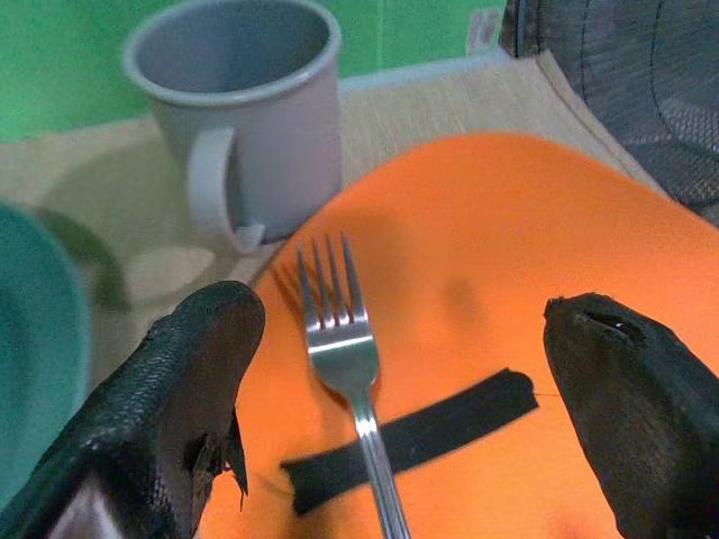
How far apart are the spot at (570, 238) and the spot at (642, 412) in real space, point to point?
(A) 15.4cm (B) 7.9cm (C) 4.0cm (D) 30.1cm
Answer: A
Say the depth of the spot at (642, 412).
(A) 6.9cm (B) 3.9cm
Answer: A
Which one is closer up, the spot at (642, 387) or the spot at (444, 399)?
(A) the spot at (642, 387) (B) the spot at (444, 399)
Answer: A
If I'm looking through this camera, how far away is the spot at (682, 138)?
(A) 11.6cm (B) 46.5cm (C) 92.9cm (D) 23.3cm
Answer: B
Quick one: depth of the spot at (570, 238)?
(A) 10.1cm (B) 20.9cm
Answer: B
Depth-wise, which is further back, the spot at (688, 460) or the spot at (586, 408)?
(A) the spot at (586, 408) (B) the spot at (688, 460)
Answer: A
